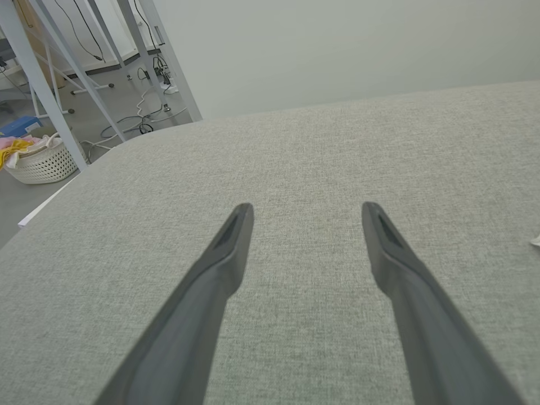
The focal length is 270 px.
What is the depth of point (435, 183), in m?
0.19
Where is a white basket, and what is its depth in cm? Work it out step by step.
Location: (47, 166)
Edge pixels: (35, 153), (46, 183)
Apparent size = √((46 - 35)² + (183 - 153)²) = 32 px
Physical size ≈ 12.5 cm
Depth = focal length · physical size / apparent size = 270 · 12.5 / 32 = 105.5 cm
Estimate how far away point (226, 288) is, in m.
0.08
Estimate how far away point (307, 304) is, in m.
0.15
